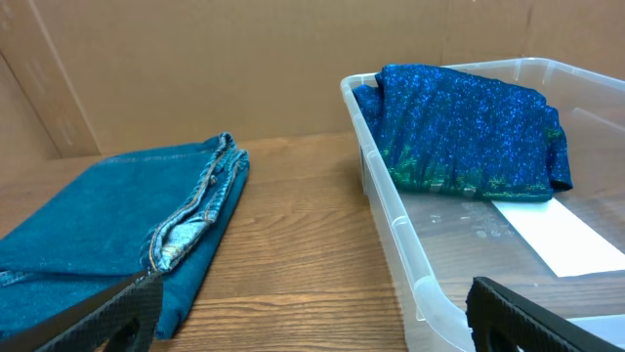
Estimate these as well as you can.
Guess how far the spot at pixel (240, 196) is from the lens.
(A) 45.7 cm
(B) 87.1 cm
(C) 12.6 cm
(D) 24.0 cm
A
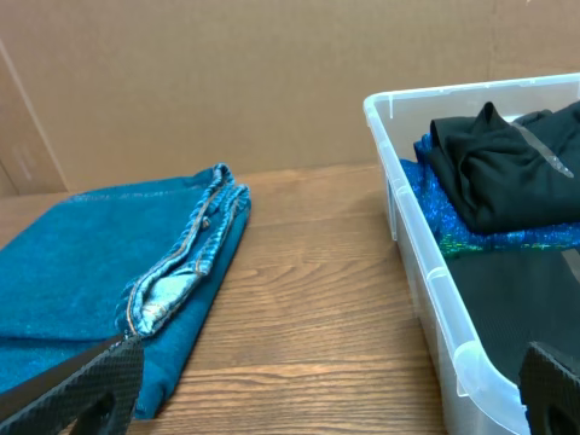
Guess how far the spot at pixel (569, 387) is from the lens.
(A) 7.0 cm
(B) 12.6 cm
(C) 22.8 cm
A
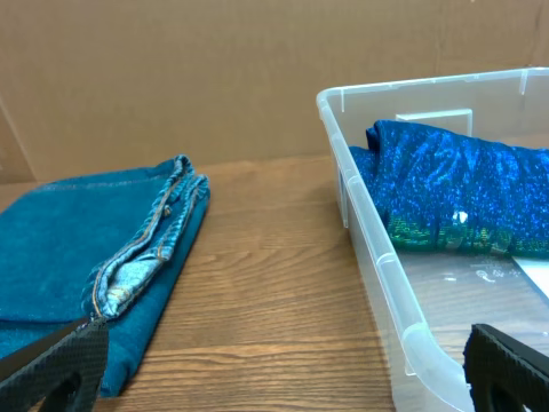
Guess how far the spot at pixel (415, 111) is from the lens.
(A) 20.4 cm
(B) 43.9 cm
B
